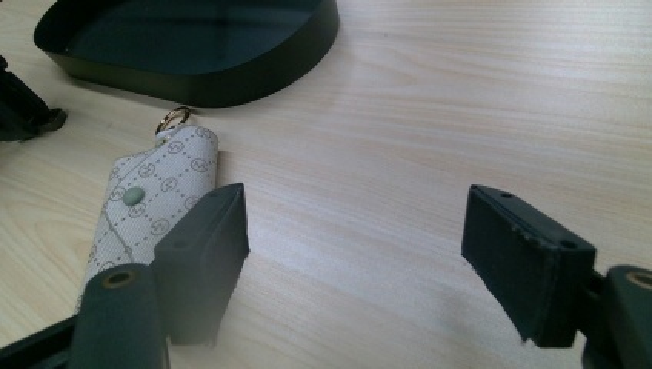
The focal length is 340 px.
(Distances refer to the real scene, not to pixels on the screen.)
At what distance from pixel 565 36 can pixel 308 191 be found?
0.578 feet

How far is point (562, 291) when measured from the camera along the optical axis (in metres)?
0.065

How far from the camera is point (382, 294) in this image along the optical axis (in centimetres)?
14.2

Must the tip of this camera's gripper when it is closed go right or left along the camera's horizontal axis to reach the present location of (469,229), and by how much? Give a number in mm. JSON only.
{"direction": "right", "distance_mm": 33}

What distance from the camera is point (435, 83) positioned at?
0.198m

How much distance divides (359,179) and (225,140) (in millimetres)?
92

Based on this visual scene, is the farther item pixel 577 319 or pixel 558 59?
pixel 558 59

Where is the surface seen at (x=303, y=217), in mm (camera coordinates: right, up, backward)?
(-11, -17, -170)

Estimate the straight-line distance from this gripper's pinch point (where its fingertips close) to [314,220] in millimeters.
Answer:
58

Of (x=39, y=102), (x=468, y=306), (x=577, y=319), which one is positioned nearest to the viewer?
(x=577, y=319)

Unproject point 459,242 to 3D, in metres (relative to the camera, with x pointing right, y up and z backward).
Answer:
(0.058, -0.025, -0.146)

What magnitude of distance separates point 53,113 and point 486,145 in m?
0.315

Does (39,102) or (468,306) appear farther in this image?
(39,102)

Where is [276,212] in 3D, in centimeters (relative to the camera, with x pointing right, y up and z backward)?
(-2.6, -1.5, -17.5)

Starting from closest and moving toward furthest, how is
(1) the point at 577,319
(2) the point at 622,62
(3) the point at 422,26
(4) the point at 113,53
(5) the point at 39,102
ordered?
1. (1) the point at 577,319
2. (2) the point at 622,62
3. (3) the point at 422,26
4. (5) the point at 39,102
5. (4) the point at 113,53

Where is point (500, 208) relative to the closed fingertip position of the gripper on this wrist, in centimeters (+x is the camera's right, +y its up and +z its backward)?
(3.4, 0.1, 3.1)

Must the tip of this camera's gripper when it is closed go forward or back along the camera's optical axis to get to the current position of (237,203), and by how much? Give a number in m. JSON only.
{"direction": "back", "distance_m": 0.020}

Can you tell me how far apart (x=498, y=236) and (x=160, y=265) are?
3.00 inches

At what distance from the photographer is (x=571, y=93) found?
17.3cm

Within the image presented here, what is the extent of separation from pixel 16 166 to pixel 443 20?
0.325 meters

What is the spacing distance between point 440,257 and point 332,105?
112mm

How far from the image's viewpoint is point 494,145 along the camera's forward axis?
0.550 feet

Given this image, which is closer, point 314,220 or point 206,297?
point 206,297

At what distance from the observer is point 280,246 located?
0.538 feet

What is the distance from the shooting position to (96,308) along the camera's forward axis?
55 mm

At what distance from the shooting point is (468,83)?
7.58 inches

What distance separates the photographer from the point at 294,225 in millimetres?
169
